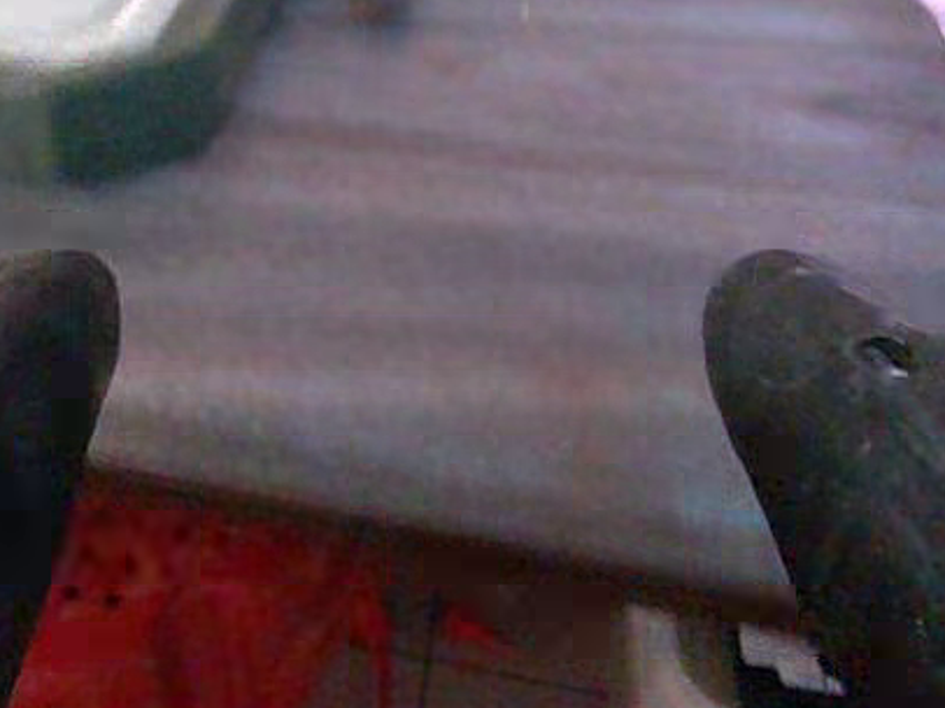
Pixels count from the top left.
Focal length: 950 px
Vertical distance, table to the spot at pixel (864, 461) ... 2.1 in
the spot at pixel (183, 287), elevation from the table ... 0.0 in
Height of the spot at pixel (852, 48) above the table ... 0.0 in
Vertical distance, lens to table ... 4.3 in
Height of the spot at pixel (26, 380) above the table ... 1.9 in
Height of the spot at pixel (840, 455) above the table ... 2.0 in
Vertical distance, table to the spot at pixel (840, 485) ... 2.0 in
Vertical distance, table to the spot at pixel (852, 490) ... 2.0 in
